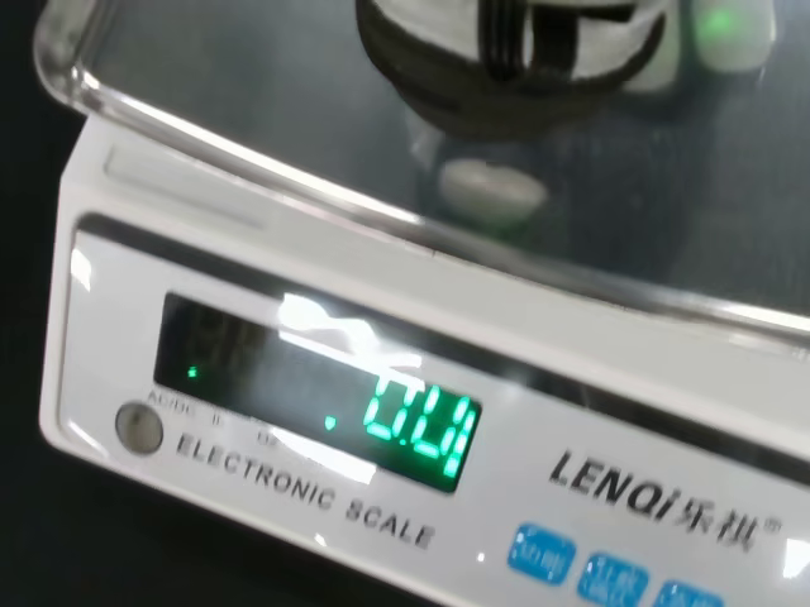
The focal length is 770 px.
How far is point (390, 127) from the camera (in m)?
0.15
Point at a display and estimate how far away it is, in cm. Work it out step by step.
Pixel: (349, 395)
Edge pixels: (163, 315), (474, 432)
Apparent size = √((474 - 163)² + (432 - 315)²) = 332 px
Real size ≈ 7.4 cm
Distance from the camera = focal length · real size / apparent size = 770 · 7.4 / 332 = 17.2 cm
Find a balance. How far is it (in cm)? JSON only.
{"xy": [487, 366], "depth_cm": 15.9}
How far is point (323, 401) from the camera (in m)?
0.17
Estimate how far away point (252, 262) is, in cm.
16.5
